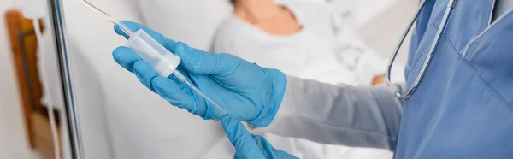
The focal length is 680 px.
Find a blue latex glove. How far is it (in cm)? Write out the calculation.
Position in the image: (212, 79)
Endpoints: (113, 52), (280, 102)
Apparent size = sqrt((280 - 113)**2 + (102 - 52)**2) = 174 px
Real size ~ 20.0 cm
Depth = focal length * real size / apparent size = 680 * 20.0 / 174 = 78.2 cm
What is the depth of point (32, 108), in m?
0.956
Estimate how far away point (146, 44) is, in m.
0.686
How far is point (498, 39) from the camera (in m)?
0.640
